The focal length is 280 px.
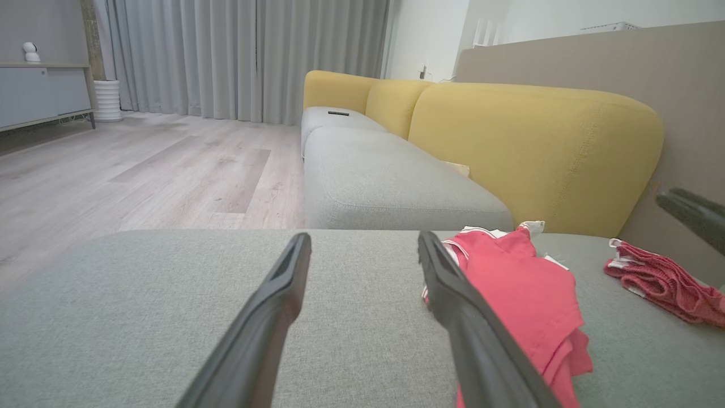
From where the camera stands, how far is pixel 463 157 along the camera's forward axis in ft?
3.67

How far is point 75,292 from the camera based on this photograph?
276 mm

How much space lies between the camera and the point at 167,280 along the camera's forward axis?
304 mm

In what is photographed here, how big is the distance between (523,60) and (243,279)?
1492mm

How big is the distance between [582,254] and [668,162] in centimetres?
51.1

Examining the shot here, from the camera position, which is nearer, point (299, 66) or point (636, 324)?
point (636, 324)

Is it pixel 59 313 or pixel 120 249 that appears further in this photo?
pixel 120 249

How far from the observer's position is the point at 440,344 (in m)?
0.26

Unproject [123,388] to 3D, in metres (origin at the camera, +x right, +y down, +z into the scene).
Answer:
(-0.177, 0.128, 0.195)

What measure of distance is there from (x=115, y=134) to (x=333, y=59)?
2388mm

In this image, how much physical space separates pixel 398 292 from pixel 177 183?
1549mm

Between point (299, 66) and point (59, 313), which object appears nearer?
point (59, 313)

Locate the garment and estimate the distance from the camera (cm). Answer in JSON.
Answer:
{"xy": [527, 294], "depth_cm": 25.7}

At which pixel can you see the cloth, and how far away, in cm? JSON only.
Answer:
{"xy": [663, 280], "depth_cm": 35.6}

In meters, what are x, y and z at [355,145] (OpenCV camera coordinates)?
(-0.026, -0.280, 1.097)

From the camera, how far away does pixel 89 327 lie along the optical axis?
0.24 m

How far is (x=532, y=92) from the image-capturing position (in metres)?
0.86

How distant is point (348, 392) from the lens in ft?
0.70

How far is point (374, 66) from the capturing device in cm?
348.1

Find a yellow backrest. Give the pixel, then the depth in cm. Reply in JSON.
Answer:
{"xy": [538, 147], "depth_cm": 76.7}
